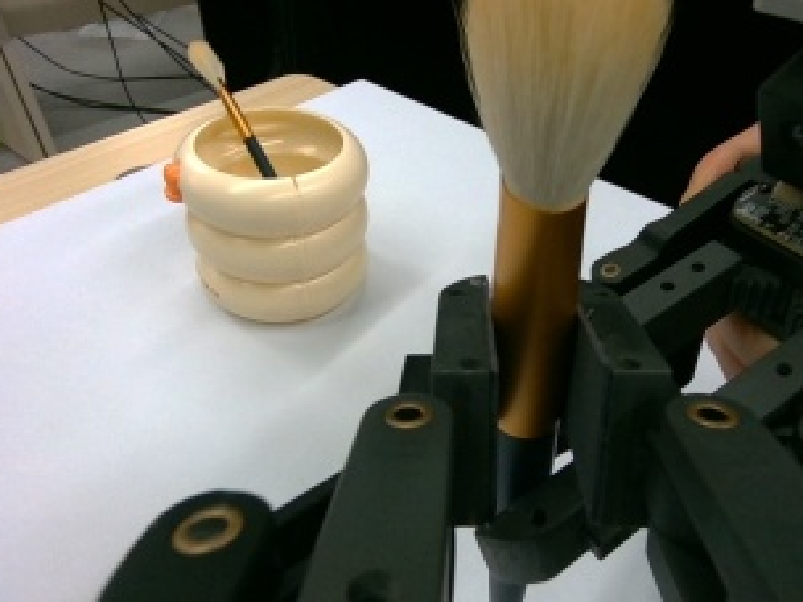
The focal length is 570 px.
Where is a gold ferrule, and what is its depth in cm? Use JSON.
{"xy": [537, 254], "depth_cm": 8.4}
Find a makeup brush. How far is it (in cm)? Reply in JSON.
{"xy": [199, 54], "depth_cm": 30.5}
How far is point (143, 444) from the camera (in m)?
0.276
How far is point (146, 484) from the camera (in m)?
0.262
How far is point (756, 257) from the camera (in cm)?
14.6
